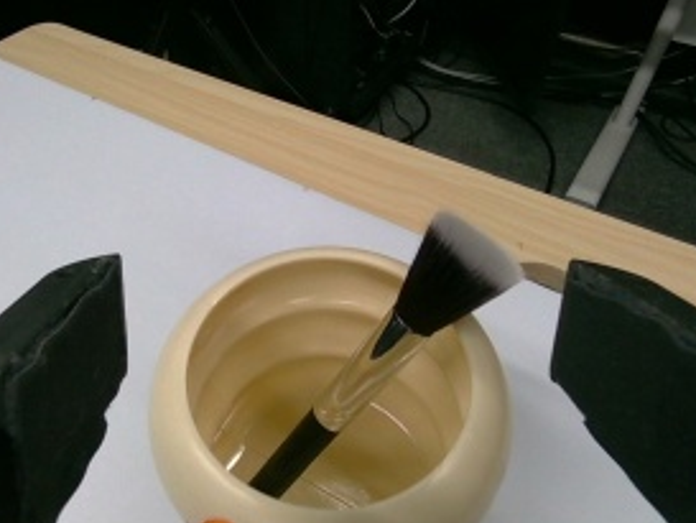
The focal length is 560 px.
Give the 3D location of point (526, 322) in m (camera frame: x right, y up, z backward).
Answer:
(0.085, -0.029, -0.281)

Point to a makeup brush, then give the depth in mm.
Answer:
[383,343], 163 mm

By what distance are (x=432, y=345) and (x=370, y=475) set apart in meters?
0.076

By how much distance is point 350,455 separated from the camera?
231mm

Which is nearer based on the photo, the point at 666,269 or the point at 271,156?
the point at 666,269

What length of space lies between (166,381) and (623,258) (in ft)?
0.939

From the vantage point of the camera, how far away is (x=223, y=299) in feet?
0.547

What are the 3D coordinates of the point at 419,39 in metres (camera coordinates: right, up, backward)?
(0.196, 0.620, -1.559)

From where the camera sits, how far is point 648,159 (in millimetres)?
1428

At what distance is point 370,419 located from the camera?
0.739 ft

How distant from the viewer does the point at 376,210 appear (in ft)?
1.187

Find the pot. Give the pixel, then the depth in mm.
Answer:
[327, 516], 129 mm

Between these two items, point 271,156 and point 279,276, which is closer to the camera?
point 279,276

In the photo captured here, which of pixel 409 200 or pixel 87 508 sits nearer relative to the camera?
pixel 87 508

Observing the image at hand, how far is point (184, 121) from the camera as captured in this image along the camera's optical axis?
42.0 centimetres

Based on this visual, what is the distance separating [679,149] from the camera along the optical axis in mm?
1452

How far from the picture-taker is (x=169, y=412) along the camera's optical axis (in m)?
0.142

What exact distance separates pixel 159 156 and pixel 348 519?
292 millimetres

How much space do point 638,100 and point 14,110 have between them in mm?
1393
